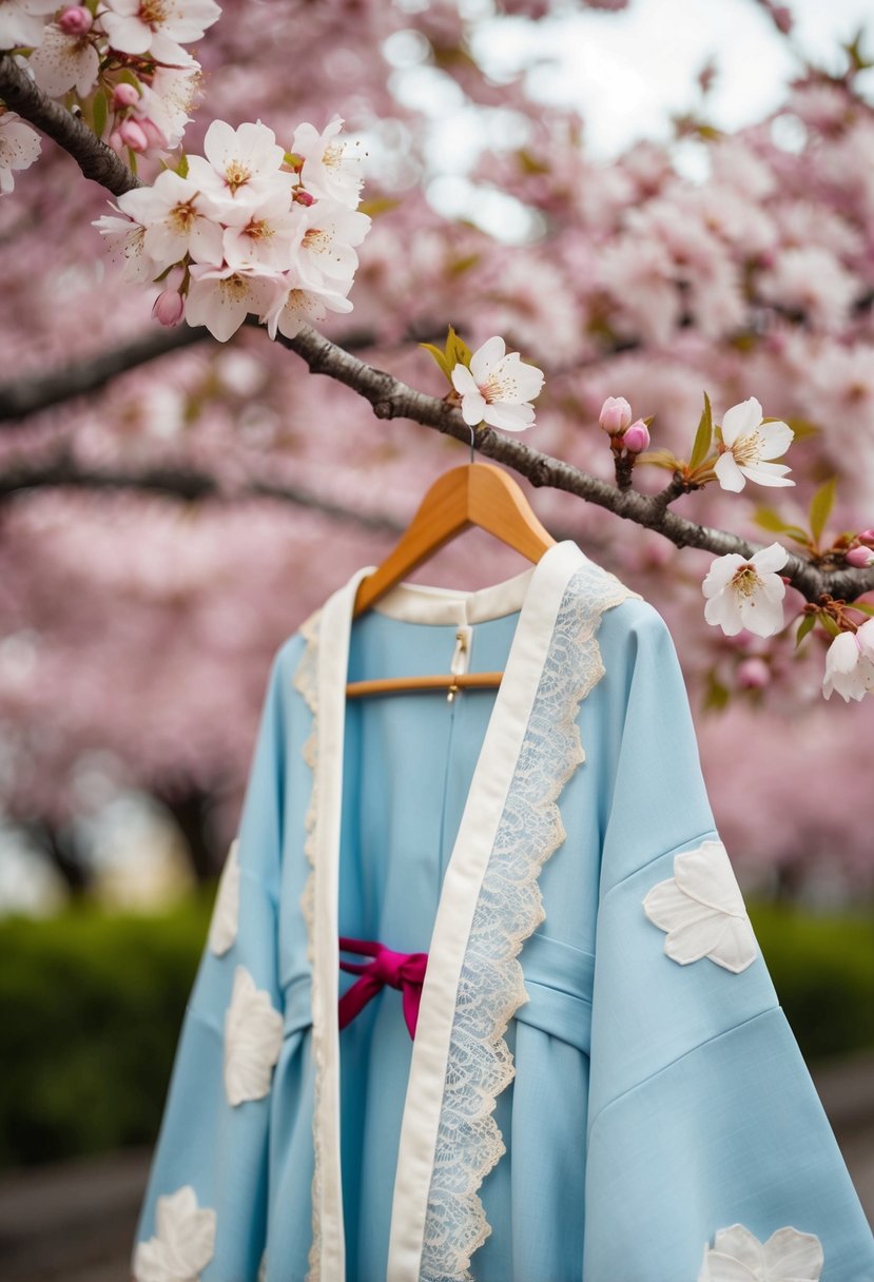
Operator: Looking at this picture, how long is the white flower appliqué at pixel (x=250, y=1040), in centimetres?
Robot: 10 cm
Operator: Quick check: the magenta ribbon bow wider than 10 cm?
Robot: no
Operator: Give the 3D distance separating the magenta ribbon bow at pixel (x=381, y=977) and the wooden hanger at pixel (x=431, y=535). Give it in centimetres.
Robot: 34 cm
